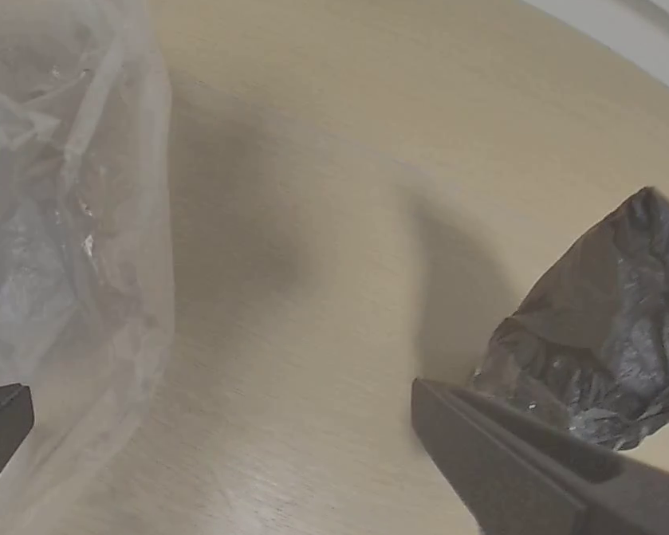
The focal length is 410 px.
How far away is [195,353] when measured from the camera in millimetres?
235

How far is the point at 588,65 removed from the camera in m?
0.391

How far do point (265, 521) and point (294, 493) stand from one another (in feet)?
0.075

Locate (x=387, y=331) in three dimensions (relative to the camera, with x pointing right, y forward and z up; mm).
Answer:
(34, 267, -40)

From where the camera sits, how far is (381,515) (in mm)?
242

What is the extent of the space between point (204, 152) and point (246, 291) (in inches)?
3.94

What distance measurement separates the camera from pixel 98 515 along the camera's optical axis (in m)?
0.199

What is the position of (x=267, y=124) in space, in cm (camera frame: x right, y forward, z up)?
(-4.5, 28.1, 10.1)

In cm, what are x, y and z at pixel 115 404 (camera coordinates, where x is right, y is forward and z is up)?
(-12.1, 21.7, -8.5)

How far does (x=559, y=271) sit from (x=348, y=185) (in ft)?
0.506

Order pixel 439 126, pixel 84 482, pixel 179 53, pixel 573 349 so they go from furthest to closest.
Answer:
pixel 439 126 > pixel 179 53 > pixel 84 482 > pixel 573 349

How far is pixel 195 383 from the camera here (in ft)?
0.760

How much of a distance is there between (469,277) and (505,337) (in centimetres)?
9.7

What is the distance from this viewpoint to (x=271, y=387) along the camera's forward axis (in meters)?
0.242

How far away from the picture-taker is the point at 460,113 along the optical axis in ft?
1.069

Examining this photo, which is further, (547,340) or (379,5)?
(379,5)

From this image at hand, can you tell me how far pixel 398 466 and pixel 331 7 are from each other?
0.353m

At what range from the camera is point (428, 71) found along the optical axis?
330 millimetres

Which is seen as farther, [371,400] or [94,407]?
[371,400]

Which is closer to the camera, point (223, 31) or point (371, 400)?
point (371, 400)

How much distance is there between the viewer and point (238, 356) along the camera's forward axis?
242mm

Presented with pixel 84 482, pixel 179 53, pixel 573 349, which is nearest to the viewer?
pixel 573 349

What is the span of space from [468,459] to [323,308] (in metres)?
0.177
